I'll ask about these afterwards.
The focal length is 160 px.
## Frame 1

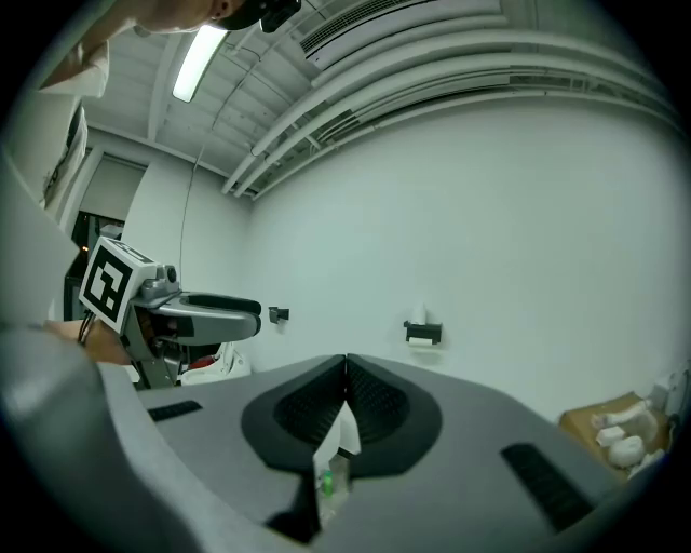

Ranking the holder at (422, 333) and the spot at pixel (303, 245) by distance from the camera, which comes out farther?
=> spot at pixel (303, 245)
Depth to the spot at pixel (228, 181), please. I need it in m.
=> 1.56
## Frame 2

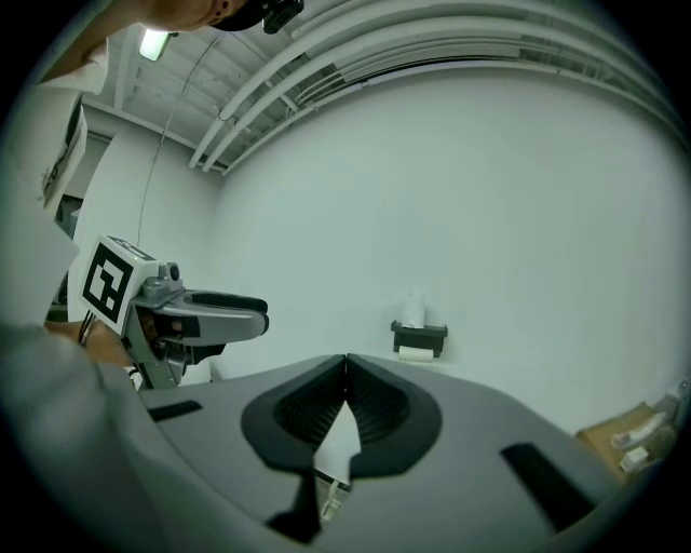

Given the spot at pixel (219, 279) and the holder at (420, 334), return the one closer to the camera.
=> holder at (420, 334)
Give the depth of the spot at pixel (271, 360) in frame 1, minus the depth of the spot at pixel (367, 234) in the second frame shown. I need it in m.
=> 0.69
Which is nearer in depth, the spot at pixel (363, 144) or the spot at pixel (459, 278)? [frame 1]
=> spot at pixel (459, 278)
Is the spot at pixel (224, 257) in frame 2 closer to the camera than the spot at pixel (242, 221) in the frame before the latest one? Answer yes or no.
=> yes
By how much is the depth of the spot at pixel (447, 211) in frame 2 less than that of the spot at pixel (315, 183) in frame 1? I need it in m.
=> 0.85
